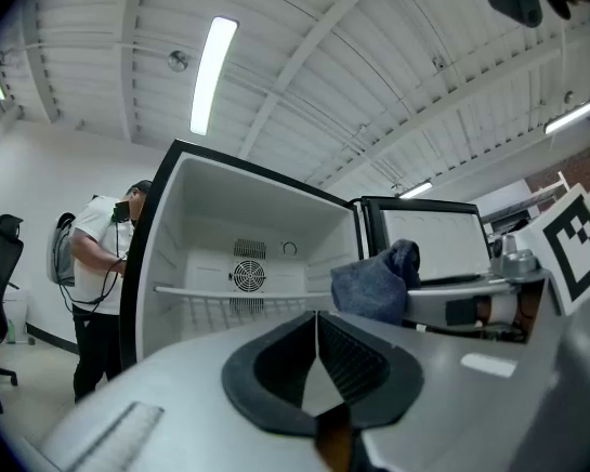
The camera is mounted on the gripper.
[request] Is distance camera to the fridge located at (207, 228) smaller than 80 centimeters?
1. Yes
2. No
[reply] 1.
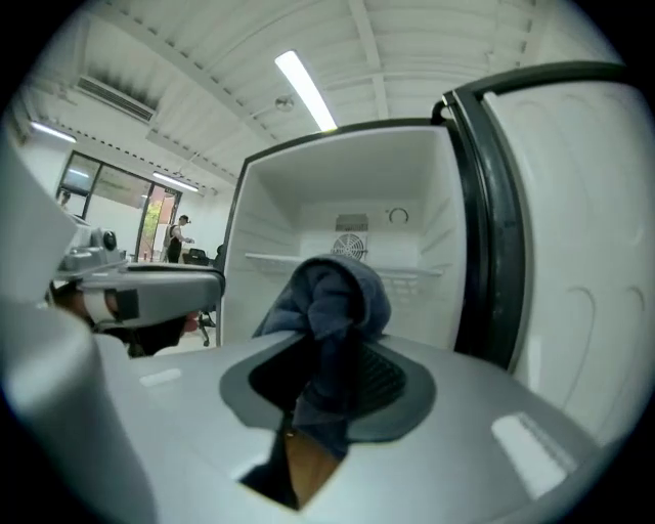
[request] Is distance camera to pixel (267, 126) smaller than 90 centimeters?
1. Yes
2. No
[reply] 2.
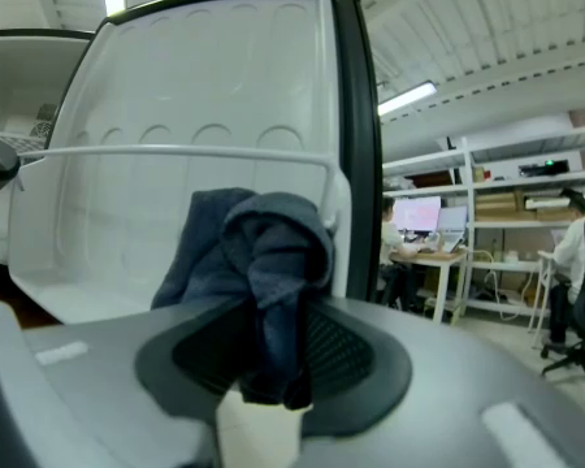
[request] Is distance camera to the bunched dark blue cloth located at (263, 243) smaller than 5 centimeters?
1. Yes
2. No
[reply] 2.
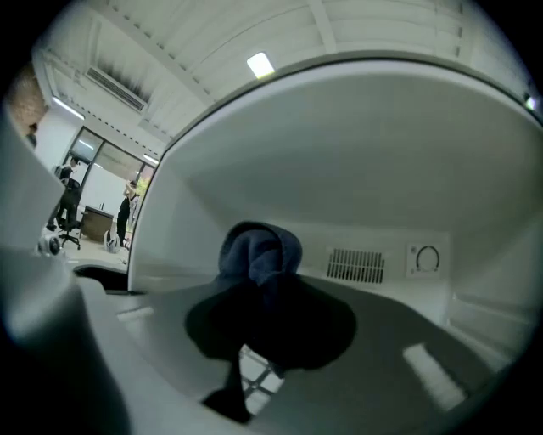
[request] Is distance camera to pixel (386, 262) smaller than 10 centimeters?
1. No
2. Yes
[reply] 1.
